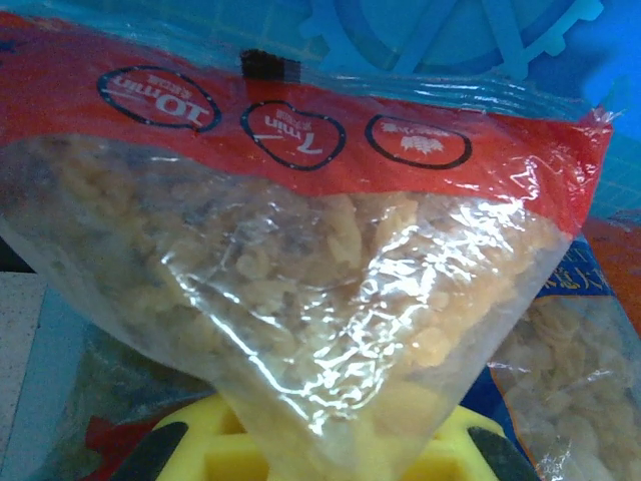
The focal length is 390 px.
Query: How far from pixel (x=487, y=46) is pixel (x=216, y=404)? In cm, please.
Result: 39.1 cm
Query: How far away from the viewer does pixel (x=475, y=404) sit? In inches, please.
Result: 7.1 in
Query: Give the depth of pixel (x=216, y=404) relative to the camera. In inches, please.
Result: 2.7 in
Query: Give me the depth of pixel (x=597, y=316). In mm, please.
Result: 208 mm
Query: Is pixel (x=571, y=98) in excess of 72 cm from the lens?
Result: nope
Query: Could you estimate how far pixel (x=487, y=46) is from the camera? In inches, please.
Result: 13.9 in
